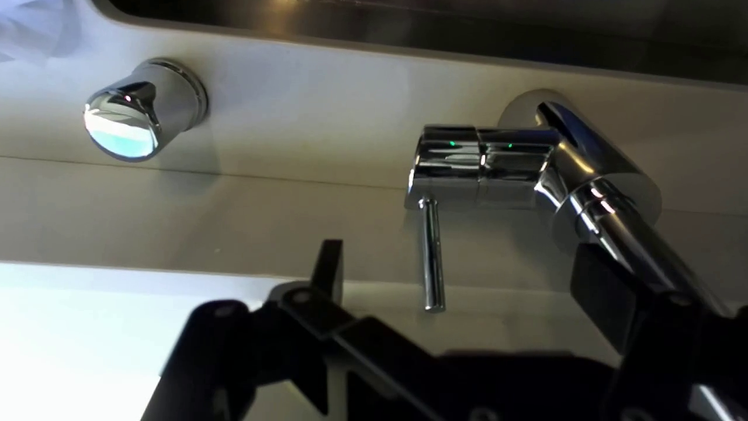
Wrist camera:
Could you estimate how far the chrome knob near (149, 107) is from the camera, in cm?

approx. 23 cm

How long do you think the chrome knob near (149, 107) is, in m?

approx. 0.07 m

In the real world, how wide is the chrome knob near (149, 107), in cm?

approx. 4 cm

